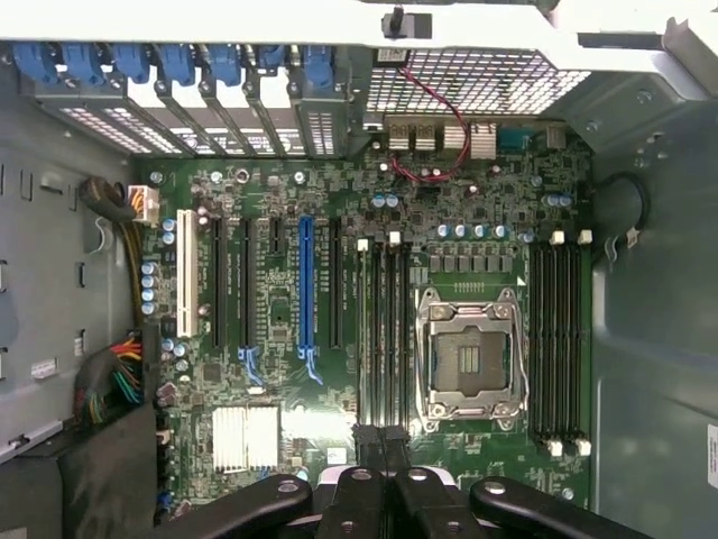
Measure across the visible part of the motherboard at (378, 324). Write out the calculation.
Real size ≈ 30.8 cm
Edges: (161, 329), (589, 321)
Apparent size = √((589 − 161)² + (329 − 321)²) = 428 px
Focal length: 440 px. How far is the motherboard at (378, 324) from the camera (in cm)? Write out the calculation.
Depth = focal length × real size / apparent size = 440 × 30.8 / 428 = 31.7 cm
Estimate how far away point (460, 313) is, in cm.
31.5
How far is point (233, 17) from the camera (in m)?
0.164
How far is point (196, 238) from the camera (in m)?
0.311
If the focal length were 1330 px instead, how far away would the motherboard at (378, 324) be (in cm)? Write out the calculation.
Depth = focal length × real size / apparent size = 1330 × 30.8 / 428 = 95.7 cm
